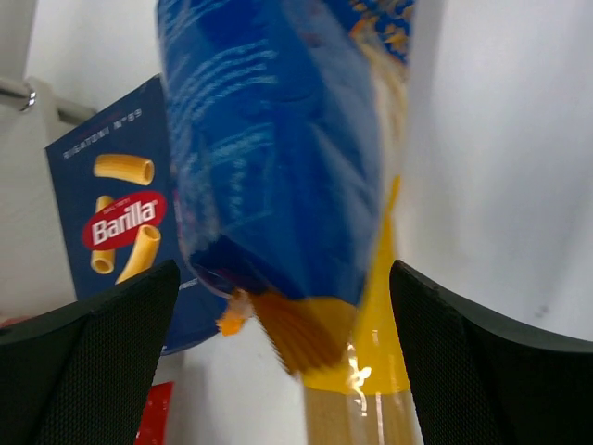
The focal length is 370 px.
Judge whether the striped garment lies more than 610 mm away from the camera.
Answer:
The camera can't see the striped garment from here.
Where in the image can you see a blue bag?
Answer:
[277, 148]
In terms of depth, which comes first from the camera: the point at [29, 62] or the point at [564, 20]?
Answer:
The point at [564, 20].
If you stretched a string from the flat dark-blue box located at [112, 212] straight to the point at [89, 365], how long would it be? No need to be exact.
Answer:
Approx. 227 mm.
